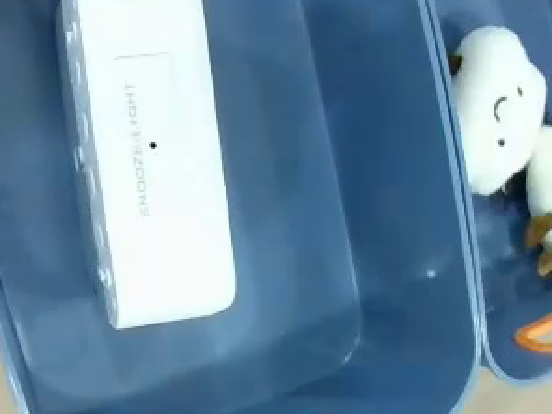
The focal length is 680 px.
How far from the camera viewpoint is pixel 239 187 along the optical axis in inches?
12.68

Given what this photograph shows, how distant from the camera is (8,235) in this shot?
0.281 m

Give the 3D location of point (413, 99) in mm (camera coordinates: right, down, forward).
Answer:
(61, -48, 295)

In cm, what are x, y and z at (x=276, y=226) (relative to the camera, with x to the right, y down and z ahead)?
(0.1, 0.9, 33.1)

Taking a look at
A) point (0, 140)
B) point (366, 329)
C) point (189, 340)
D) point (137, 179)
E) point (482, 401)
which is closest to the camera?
point (137, 179)

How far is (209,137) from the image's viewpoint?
26.2 centimetres

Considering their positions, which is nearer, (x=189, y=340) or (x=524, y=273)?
(x=189, y=340)

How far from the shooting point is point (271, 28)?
1.074 ft

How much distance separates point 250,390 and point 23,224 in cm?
13.8

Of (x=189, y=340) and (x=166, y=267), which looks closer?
(x=166, y=267)

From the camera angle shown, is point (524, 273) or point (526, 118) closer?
point (526, 118)

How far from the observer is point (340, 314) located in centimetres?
34.7

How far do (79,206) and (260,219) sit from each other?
0.087 meters

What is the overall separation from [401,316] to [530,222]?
0.128 meters

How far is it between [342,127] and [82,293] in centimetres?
14.9

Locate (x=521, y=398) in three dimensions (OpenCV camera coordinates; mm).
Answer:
(158, 118, 399)

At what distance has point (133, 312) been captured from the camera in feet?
0.833

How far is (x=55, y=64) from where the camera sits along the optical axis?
0.929 feet

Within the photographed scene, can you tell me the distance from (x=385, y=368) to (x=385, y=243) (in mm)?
64

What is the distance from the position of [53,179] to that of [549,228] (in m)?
0.286

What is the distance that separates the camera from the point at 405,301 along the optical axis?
1.073ft

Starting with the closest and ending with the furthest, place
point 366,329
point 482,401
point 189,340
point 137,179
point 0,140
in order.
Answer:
1. point 137,179
2. point 0,140
3. point 189,340
4. point 366,329
5. point 482,401

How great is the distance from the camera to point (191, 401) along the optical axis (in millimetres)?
316
